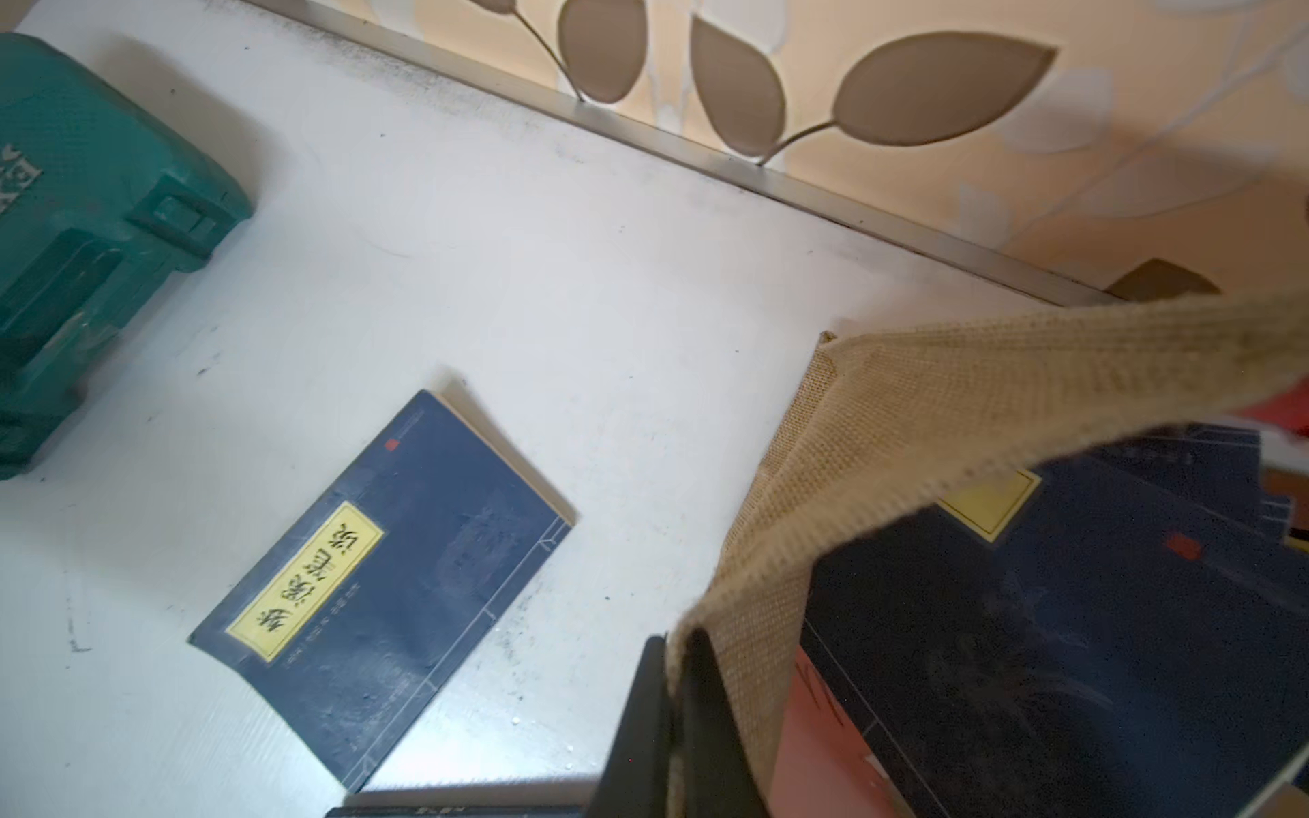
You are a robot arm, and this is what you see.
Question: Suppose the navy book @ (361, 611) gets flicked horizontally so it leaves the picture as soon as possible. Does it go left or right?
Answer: Left

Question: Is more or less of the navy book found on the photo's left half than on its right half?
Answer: More

